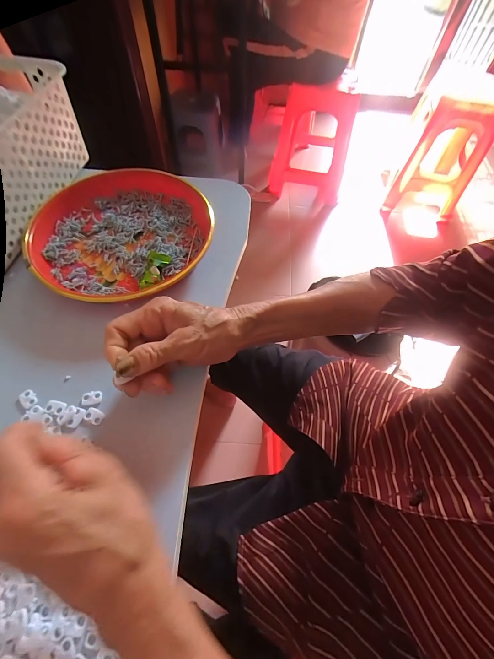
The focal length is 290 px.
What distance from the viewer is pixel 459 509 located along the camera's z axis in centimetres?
18.9

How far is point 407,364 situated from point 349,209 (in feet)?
3.451

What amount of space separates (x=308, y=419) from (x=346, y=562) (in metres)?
0.165

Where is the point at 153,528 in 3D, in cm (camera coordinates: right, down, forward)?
(-5.6, 12.0, 17.2)

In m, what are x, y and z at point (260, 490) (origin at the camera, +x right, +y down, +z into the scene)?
(0.021, 0.242, 0.429)

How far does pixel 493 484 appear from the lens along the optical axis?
17.5cm

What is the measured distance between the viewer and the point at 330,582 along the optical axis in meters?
0.313

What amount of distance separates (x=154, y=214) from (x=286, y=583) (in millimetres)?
483

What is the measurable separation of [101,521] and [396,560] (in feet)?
0.790

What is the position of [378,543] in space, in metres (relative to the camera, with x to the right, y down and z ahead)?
(0.120, 0.196, 0.261)

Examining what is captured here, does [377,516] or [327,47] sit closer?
[377,516]

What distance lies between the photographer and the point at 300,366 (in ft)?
1.599

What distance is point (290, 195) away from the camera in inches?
60.74

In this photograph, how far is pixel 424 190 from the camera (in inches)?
58.98

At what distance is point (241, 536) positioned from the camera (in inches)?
15.20

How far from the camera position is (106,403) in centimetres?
26.9

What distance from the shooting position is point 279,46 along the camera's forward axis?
1091 mm

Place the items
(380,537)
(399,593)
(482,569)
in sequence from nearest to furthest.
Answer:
(482,569) < (399,593) < (380,537)

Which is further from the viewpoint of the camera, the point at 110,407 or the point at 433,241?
the point at 433,241

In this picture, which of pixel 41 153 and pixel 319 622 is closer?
pixel 319 622

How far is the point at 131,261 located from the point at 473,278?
13.99 inches

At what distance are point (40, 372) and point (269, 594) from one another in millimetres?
358

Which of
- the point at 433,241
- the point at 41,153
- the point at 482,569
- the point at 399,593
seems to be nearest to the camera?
the point at 482,569
